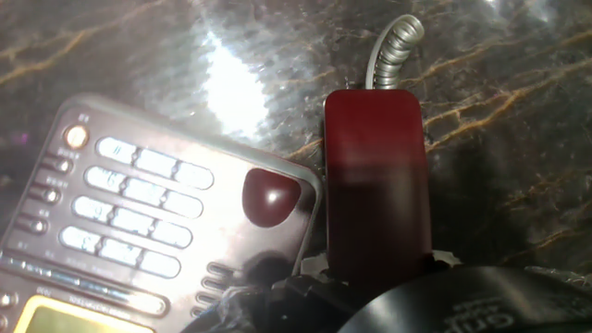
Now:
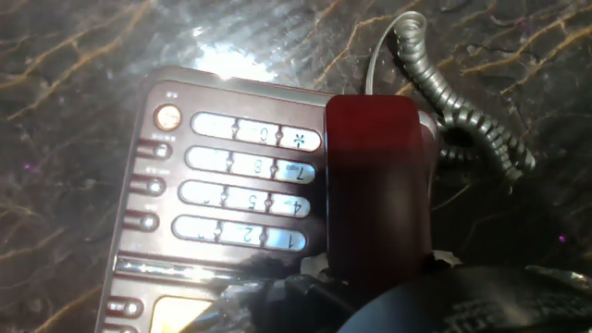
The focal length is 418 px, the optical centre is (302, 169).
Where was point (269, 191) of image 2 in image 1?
[155, 218]
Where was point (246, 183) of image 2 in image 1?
[135, 207]
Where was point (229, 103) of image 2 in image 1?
[135, 133]
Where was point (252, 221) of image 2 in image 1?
[134, 242]
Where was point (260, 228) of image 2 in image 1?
[138, 250]
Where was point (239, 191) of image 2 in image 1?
[127, 212]
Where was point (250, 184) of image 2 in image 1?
[138, 208]
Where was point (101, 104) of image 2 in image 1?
[27, 112]
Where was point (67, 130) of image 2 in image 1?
out of view
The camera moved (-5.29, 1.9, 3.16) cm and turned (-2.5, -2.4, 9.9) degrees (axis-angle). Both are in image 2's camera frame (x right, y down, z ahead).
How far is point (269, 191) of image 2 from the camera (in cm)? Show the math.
In image 1: (155, 218)
Lens distortion: small
With the camera's turn undone = (155, 218) rotated by (2.5, 2.4, -9.9) degrees = (184, 222)
Parallax in x = 184 - 269 = -85 px
Pixels from centre = 184 - 302 = -118 px
Depth = (focal length * move right - pixels from centre * move ahead) / parallax = (418 * (-5.29) - (-118) * 3.16) / (-85) = (-2211.22 - (-372.88)) / (-85) = -1838.34 / (-85) = 21.6 cm
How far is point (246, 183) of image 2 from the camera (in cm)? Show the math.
In image 1: (135, 207)
Lens distortion: small
With the camera's turn undone = (135, 207) rotated by (2.5, 2.4, -9.9) degrees = (163, 214)
Parallax in x = 163 - 246 = -83 px
Pixels from centre = 163 - 302 = -139 px
Depth = (focal length * move right - pixels from centre * move ahead) / parallax = (418 * (-5.29) - (-139) * 3.16) / (-83) = (-2211.22 - (-439.24)) / (-83) = -1771.98 / (-83) = 21.3 cm
